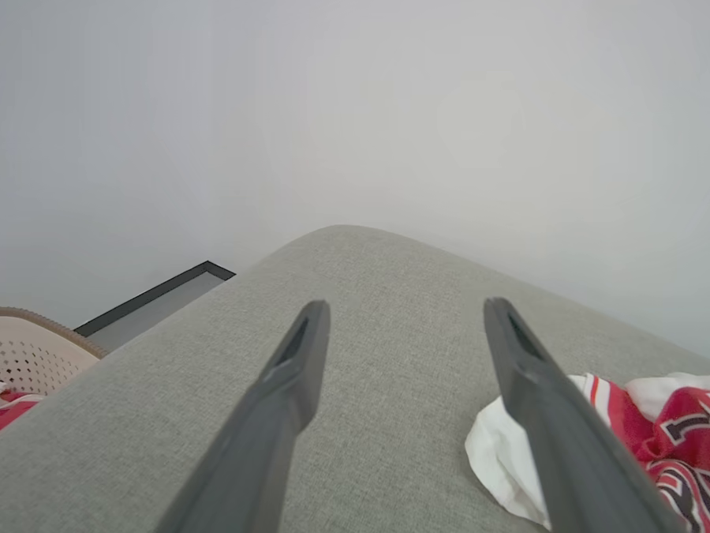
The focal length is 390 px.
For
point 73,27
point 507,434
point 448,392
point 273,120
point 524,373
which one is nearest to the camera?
point 524,373

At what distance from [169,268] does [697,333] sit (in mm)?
1000

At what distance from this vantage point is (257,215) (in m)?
0.83

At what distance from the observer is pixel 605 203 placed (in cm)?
50.8

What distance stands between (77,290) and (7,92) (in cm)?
34.8

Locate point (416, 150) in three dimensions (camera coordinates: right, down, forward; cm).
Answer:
(9.7, -18.3, 60.2)

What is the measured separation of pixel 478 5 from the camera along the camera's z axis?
1.576 feet

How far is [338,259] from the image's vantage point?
430 millimetres

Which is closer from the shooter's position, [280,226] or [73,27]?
[73,27]

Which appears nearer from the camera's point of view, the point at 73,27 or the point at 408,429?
the point at 408,429

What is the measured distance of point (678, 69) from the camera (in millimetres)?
408

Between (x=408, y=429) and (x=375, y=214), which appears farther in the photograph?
(x=375, y=214)

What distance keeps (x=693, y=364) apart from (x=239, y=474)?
46.7cm

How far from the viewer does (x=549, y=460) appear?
65mm

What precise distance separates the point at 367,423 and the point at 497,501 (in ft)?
0.29

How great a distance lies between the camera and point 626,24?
415mm

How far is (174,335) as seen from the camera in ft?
1.03

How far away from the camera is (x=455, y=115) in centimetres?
55.3

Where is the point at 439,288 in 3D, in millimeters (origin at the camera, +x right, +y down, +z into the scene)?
(87, 24, 399)

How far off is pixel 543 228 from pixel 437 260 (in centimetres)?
22.0

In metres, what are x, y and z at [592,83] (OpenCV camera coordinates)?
(0.306, -0.238, 0.457)

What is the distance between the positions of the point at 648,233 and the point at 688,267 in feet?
0.25

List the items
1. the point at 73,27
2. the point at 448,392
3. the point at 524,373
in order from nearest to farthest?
the point at 524,373, the point at 448,392, the point at 73,27
